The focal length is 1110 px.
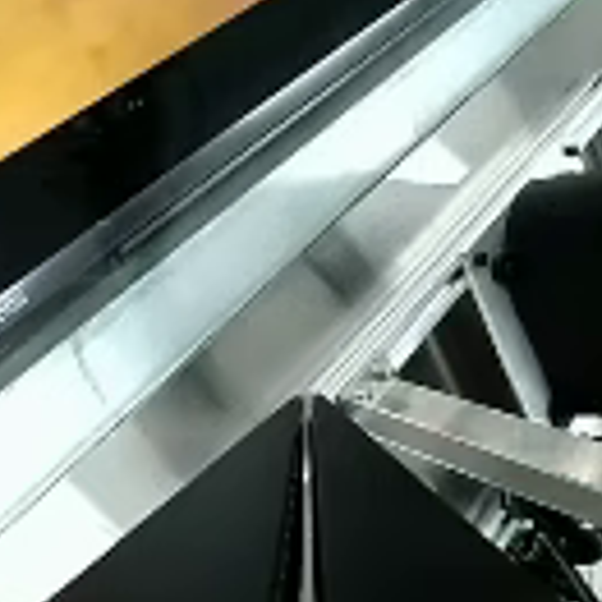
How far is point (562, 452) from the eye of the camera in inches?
15.90

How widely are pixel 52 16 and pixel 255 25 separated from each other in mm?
119

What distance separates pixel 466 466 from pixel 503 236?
0.212 m

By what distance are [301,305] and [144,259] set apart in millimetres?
88

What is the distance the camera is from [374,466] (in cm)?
14.4

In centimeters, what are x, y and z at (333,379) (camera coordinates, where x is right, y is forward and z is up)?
(1.5, 50.5, -3.6)

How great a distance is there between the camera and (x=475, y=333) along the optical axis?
0.595 meters

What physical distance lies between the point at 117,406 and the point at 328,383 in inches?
4.13

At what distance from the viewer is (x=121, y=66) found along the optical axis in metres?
0.490

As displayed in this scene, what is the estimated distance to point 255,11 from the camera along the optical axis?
551 mm

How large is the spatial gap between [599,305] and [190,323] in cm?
23.9

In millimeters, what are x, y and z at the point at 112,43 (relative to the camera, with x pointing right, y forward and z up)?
(-84, 487, 114)

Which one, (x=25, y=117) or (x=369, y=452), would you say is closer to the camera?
(x=369, y=452)

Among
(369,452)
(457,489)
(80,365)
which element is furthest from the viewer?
(457,489)

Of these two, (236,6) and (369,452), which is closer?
(369,452)

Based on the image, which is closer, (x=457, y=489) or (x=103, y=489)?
(x=103, y=489)

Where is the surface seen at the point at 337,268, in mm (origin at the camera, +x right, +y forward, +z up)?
(18, 546, 16)

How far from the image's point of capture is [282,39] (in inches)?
22.19

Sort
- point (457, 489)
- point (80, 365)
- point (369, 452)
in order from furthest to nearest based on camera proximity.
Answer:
point (457, 489)
point (80, 365)
point (369, 452)

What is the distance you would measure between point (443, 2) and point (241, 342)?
0.921ft

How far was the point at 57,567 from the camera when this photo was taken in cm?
41.6

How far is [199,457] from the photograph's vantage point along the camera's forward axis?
47.2 cm

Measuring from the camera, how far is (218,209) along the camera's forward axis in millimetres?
500
